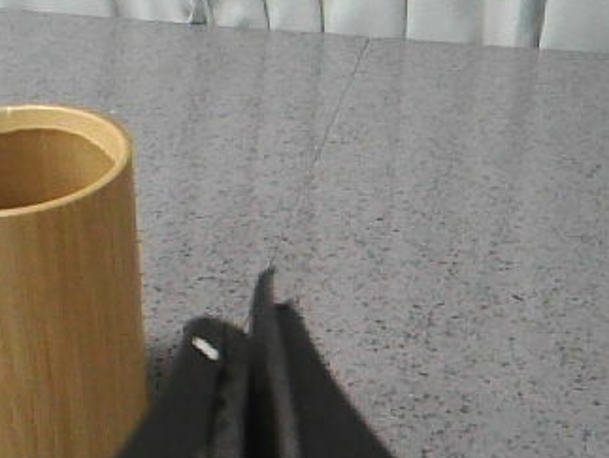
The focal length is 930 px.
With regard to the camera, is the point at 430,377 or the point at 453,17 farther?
the point at 453,17

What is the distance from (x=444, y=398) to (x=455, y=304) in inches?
2.68

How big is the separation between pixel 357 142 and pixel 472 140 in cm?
7.6

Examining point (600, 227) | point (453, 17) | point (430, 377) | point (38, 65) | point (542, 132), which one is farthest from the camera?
point (453, 17)

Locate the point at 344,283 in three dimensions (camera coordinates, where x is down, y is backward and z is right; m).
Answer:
(0.027, -0.478, 0.020)

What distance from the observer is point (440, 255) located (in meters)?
0.502

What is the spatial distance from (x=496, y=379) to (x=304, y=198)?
0.574ft

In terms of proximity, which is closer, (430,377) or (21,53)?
(430,377)

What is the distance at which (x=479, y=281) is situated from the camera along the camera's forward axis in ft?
1.584

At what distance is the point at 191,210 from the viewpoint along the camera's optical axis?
1.762ft

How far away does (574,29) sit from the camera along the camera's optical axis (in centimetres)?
76.2

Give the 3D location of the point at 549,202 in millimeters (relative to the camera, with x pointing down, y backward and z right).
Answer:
(-16, -553, 141)

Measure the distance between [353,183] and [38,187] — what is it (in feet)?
0.825

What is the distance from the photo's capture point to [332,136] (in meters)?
0.624

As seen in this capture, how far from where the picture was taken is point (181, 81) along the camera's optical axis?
2.295ft

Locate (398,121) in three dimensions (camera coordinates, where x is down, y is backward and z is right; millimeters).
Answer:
(-75, -646, 65)

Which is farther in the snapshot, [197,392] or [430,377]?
[430,377]

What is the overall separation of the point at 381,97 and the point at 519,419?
13.09 inches

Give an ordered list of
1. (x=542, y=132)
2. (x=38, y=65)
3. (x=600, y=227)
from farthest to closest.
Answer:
(x=38, y=65)
(x=542, y=132)
(x=600, y=227)

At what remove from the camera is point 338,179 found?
572 mm

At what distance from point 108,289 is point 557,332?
22.8 centimetres

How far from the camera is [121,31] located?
0.798 meters

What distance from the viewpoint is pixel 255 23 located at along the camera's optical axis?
0.808 metres
